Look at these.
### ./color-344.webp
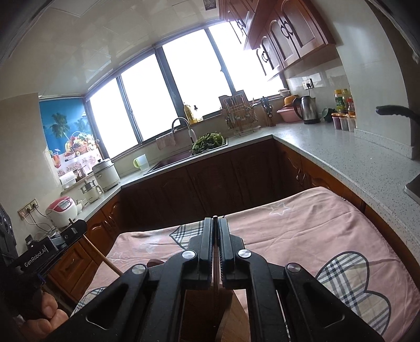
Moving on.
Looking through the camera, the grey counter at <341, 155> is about 1.5 ft away.
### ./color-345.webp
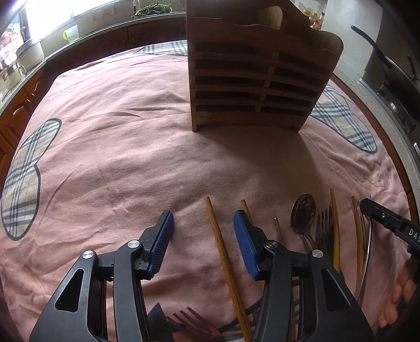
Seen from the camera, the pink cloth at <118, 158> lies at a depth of 0.5 ft.
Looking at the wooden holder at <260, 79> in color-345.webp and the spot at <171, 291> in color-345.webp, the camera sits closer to the spot at <171, 291> in color-345.webp.
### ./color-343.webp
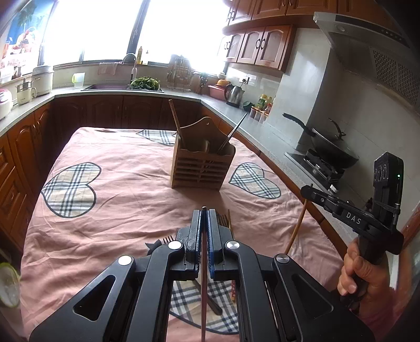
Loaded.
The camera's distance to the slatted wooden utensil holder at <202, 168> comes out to 1.4 ft.
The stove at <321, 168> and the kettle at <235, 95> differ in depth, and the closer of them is the stove.
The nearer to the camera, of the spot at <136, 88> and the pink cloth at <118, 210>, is the pink cloth at <118, 210>.
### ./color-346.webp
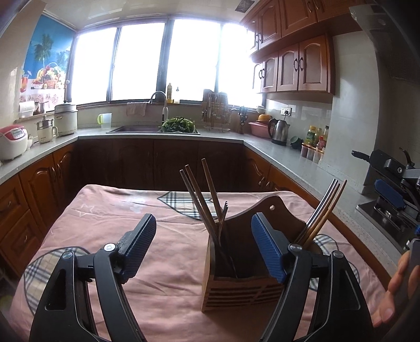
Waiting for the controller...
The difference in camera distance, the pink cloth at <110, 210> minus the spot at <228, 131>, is -4.0 ft.
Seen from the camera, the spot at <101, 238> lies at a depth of 1.0 ft.
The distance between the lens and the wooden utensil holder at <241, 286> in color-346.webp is 0.5 ft.
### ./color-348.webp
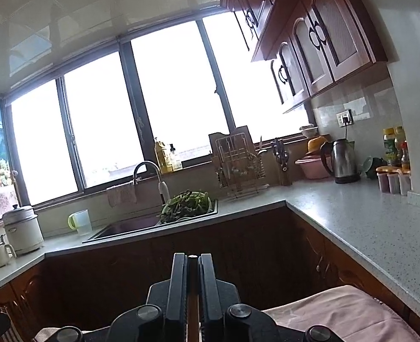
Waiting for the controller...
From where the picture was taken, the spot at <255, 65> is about 6.5 ft away.
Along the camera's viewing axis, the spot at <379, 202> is 2.6 ft out.
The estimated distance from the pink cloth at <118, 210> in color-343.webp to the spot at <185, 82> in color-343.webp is 5.6 ft.
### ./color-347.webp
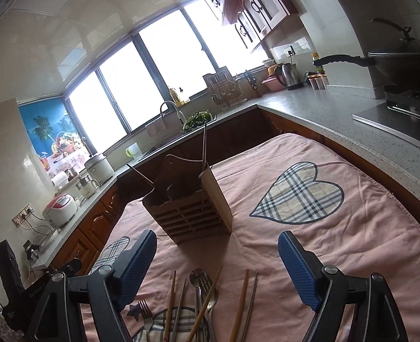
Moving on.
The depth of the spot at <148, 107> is 7.0 ft.
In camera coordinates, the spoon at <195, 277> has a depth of 0.9 ft.
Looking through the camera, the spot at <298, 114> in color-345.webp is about 0.5 ft away.
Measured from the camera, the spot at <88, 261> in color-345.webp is 0.2 ft away.
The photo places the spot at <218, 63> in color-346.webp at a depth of 5.4 ft.
